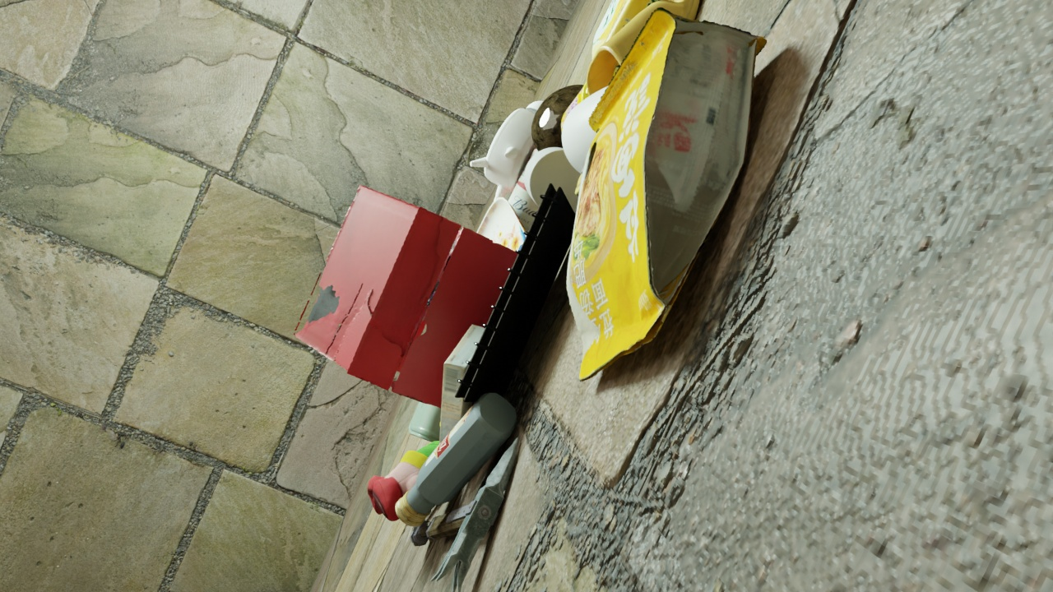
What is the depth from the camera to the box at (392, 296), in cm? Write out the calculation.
Opposite edges: (437, 215), (364, 380)
True size across the view ≈ 21.7 cm
Size in pixels = √((437 − 364)² + (380 − 215)²) = 180 px
Focal length ≈ 750 px
Depth = focal length × true size ÷ size in pixels = 750 × 21.7 ÷ 180 = 90.4 cm
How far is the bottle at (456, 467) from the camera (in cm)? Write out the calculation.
Opposite edges: (509, 402), (400, 520)
True size across the view ≈ 16.4 cm
Size in pixels = √((509 − 400)² + (520 − 402)²) = 161 px
Depth = focal length × true size ÷ size in pixels = 750 × 16.4 ÷ 161 = 76.4 cm
